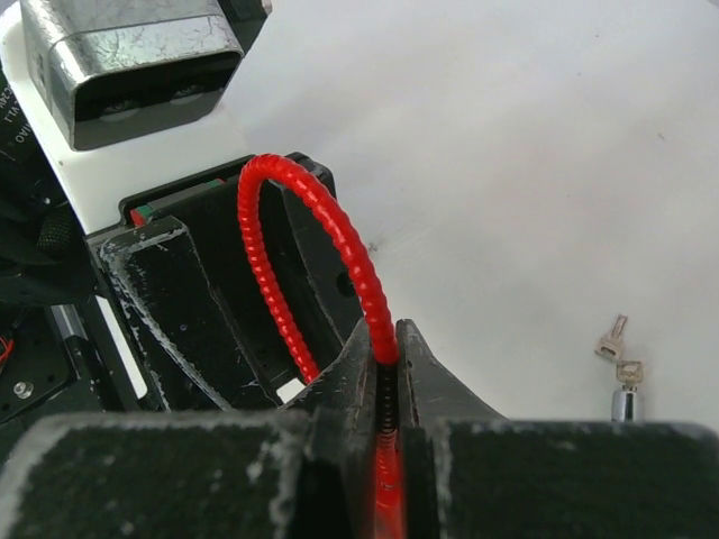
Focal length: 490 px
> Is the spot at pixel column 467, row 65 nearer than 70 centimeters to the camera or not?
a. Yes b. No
a
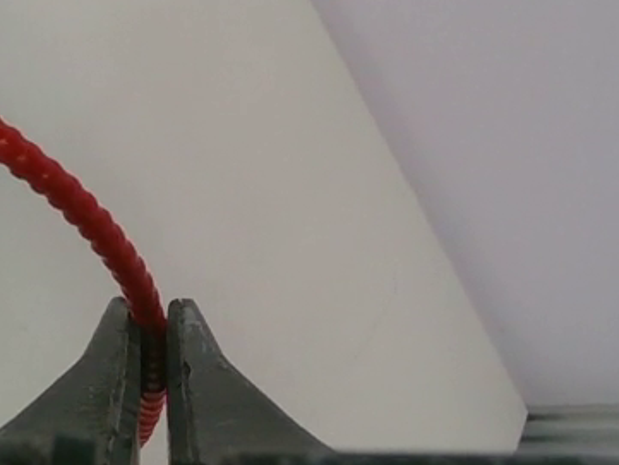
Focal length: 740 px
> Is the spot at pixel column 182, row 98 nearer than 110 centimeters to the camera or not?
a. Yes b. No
a
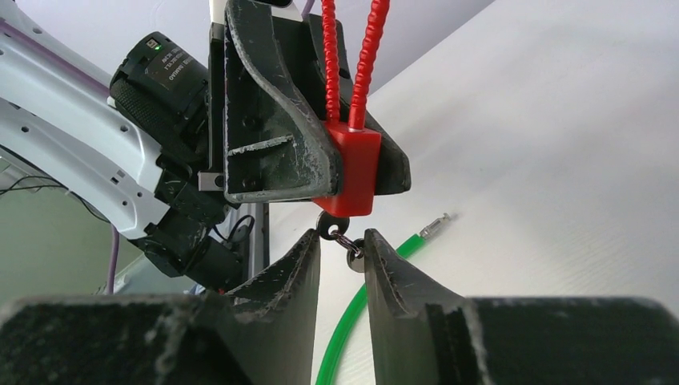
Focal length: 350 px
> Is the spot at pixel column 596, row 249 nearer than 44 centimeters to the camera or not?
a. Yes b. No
a
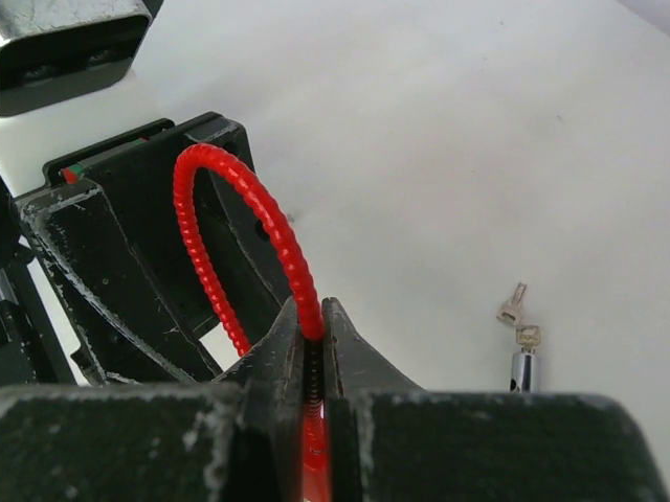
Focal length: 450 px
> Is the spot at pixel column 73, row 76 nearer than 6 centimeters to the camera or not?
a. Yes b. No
b
